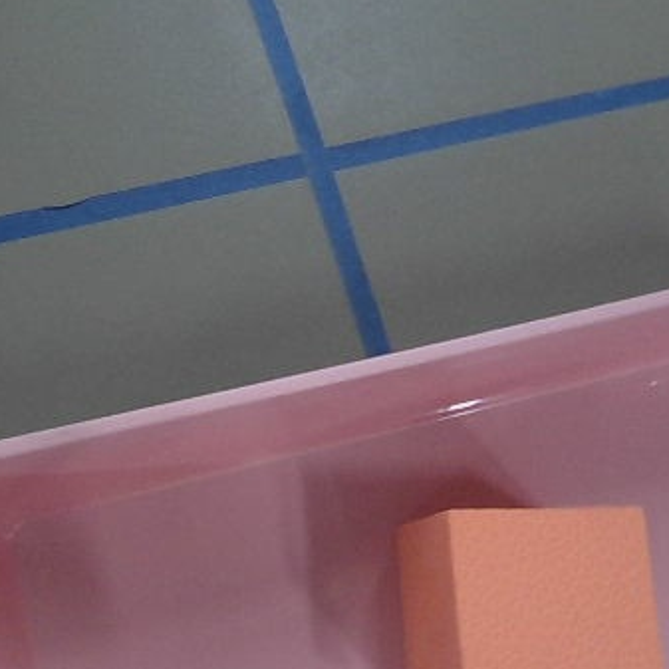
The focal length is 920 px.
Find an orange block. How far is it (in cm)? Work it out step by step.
Pixel: (531, 604)
Edge pixels: (405, 623), (654, 605)
Size in pixels = sqrt((654 - 405)**2 + (623 - 605)**2) = 250 px
Physical size ~ 8.0 cm
Depth = focal length * physical size / size in pixels = 920 * 8.0 / 250 = 29.4 cm
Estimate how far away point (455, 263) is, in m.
0.36
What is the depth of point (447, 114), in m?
0.37
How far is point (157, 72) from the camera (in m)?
0.35
